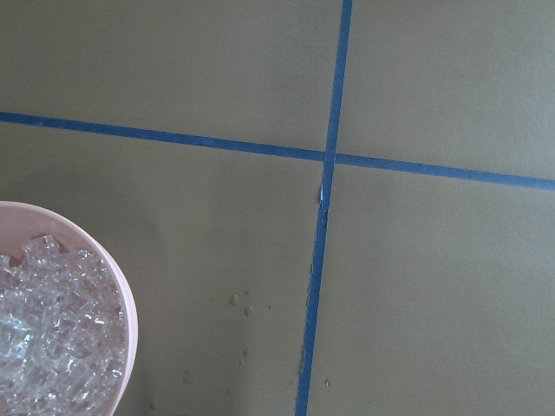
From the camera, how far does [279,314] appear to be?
37.1 cm

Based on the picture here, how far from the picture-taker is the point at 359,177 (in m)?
0.392

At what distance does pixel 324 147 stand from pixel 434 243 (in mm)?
140

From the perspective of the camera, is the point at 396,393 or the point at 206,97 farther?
the point at 206,97

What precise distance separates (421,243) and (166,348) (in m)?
0.257

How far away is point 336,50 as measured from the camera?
413mm

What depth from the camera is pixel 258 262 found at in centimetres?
37.8

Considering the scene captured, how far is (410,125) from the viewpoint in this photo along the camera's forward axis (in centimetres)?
40.1

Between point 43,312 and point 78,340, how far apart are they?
0.035 m

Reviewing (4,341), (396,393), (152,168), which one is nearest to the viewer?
(4,341)

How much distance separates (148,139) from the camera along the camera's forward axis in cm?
39.7

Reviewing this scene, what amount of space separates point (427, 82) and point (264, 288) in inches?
10.34

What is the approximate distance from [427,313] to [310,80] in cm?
25.3

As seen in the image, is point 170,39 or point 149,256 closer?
point 149,256

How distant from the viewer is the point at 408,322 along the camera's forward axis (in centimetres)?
37.0

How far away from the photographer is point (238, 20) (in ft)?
1.372

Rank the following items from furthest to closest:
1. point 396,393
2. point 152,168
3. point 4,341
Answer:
point 152,168 → point 396,393 → point 4,341

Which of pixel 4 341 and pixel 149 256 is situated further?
pixel 149 256

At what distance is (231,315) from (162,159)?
0.165 m

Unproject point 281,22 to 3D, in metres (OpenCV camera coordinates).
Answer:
(0.003, -0.193, 0.418)

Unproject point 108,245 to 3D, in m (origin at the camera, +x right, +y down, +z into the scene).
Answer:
(-0.161, 0.037, 0.380)

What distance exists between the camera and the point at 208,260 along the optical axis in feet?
1.242

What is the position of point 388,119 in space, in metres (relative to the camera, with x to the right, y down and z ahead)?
(0.110, -0.088, 0.401)
